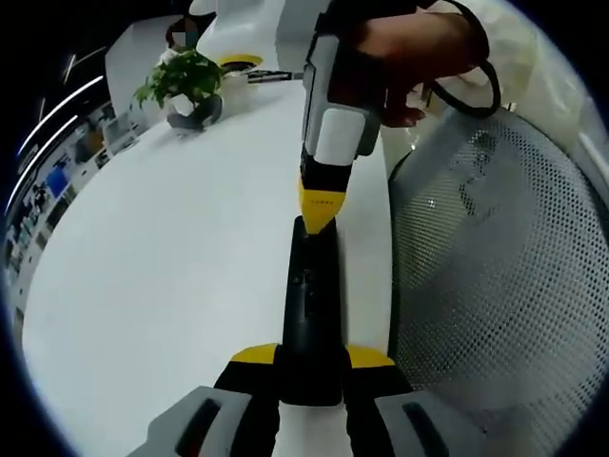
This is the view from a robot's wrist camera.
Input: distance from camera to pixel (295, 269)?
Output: 149 mm.
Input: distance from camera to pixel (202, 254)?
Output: 175 mm.
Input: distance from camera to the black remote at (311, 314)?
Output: 125 mm.
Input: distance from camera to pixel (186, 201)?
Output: 228 mm.
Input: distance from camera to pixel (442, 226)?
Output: 144 mm.
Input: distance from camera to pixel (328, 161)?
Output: 97 mm.
